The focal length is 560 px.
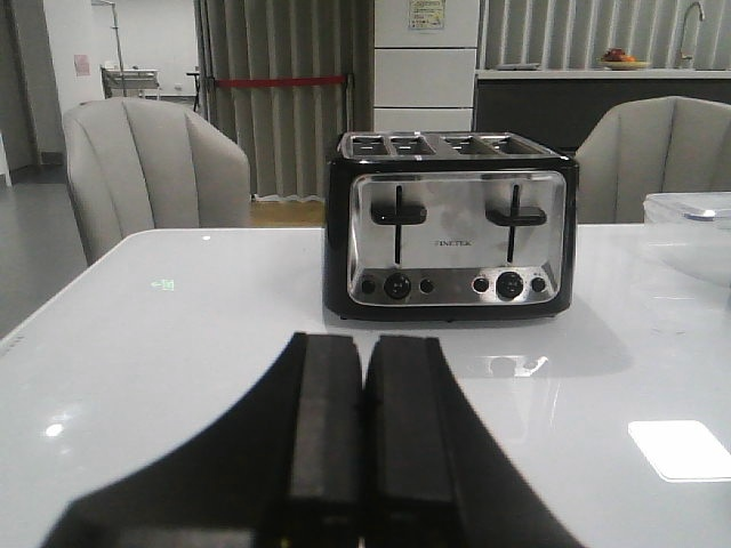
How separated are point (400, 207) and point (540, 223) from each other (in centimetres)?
13.5

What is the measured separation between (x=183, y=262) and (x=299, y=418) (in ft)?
2.381

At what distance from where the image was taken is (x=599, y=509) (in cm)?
35.0

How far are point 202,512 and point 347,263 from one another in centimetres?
50.3

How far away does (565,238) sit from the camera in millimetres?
565

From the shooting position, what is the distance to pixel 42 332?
1.880ft

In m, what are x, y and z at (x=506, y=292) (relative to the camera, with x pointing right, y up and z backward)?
(0.142, -0.045, -0.570)

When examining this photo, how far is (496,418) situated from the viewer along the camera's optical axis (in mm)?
434

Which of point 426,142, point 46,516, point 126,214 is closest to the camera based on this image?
point 46,516

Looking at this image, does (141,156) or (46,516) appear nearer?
(46,516)

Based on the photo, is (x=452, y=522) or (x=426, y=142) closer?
(x=452, y=522)

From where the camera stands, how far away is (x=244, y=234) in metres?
0.891

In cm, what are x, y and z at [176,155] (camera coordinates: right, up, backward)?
(-51.4, 25.1, -152.2)

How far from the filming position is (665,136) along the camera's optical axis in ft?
5.377

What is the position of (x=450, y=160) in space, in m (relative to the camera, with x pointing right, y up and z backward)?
(0.081, 0.085, -0.542)

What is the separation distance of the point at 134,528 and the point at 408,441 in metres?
0.038

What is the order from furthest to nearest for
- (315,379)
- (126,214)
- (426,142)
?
(126,214) → (426,142) → (315,379)

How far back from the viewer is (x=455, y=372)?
1.642 feet

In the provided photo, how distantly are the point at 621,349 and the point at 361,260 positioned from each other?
0.266m

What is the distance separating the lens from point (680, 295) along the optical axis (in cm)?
66.9

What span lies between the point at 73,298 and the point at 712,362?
26.45 inches

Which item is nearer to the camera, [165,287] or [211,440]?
[211,440]

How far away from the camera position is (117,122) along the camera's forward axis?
1417 millimetres
